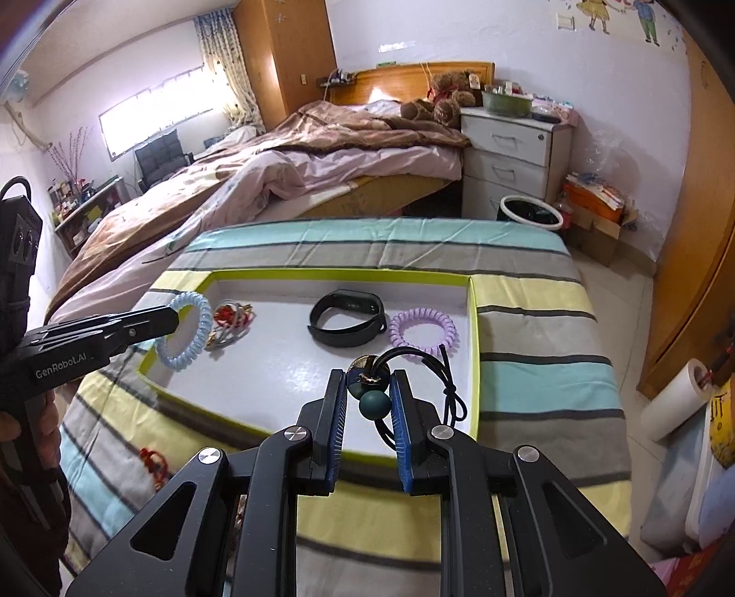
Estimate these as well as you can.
**depth check: pixel x=330, y=349 vs the green-rimmed tray located at x=473, y=349, which is farther**
Pixel x=330, y=349, it's more distant.

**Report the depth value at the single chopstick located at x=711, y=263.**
I don't see any single chopstick in this image.

